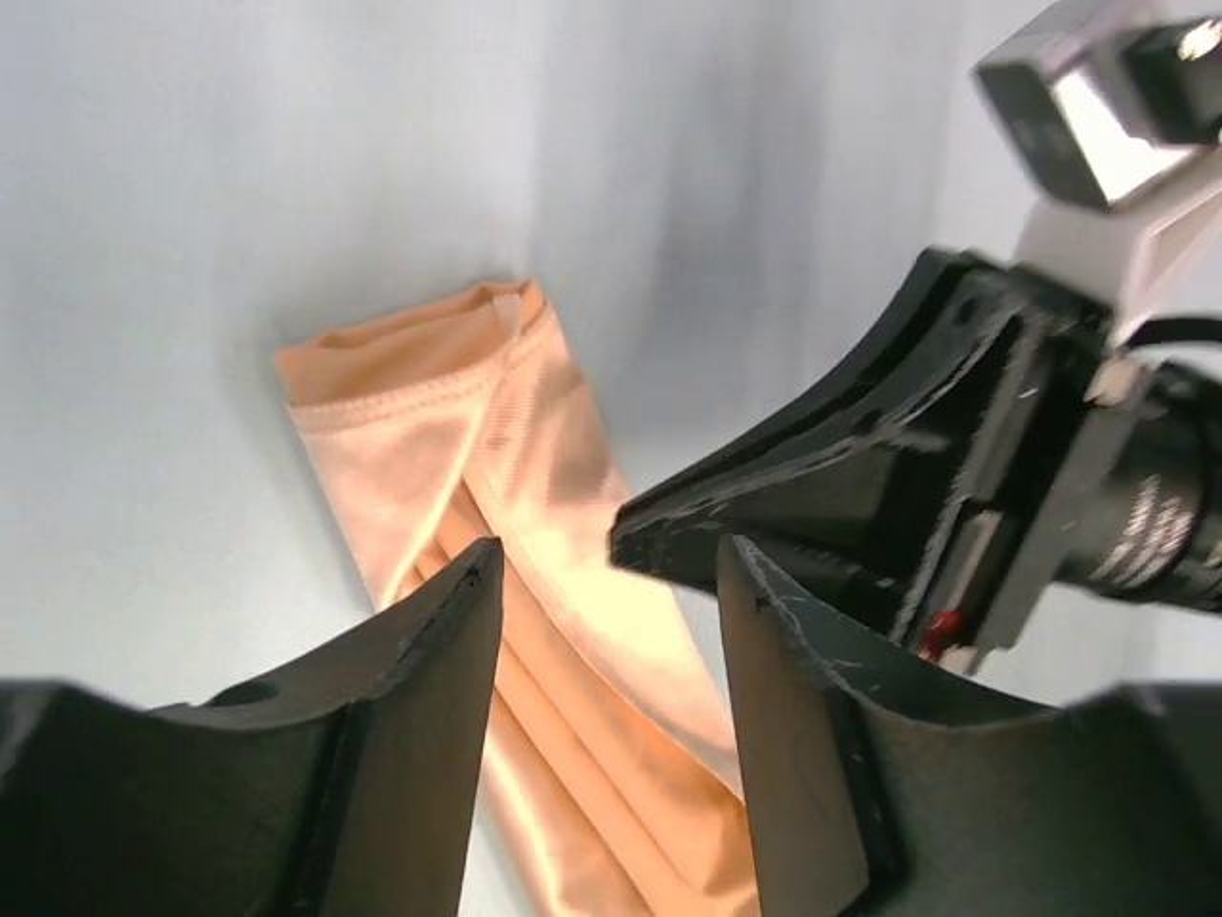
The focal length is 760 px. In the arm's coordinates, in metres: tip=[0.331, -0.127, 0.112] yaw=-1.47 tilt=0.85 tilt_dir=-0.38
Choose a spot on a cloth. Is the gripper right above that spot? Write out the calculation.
Cloth: at (447, 419)
Where the gripper would land: (471, 492)
Error right in the picture: about -0.010 m
Error up in the picture: about 0.022 m
Picture right, in the arm's axes = (cos(yaw), sin(yaw)) = (cos(-1.47), sin(-1.47)) = (0.101, -0.995)
Picture up, in the arm's axes = (-sin(yaw), cos(yaw)) = (0.995, 0.101)
Move = error right * picture right + error up * picture up = -0.010 * (0.101, -0.995) + 0.022 * (0.995, 0.101) = (0.021, 0.012) m
Target = tip + move = (0.331, -0.127) + (0.021, 0.012) = (0.352, -0.115) m
Length of the move = sqrt(0.021^2 + 0.012^2) = 0.024 m
Lined up (within 0.02 m)? 0.024 >= 0.02, so no
